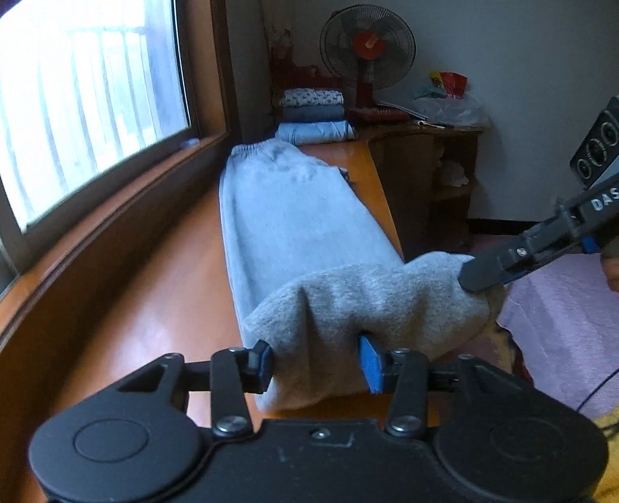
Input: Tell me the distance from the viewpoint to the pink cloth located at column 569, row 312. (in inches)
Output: roughly 23.8 in
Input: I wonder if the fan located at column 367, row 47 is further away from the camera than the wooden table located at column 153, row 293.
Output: yes
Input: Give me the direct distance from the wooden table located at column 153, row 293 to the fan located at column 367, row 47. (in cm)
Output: roughly 126.2 cm
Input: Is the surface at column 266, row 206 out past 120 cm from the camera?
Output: no
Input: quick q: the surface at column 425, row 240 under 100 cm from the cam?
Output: no
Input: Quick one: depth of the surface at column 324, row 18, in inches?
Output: roughly 46.1 in
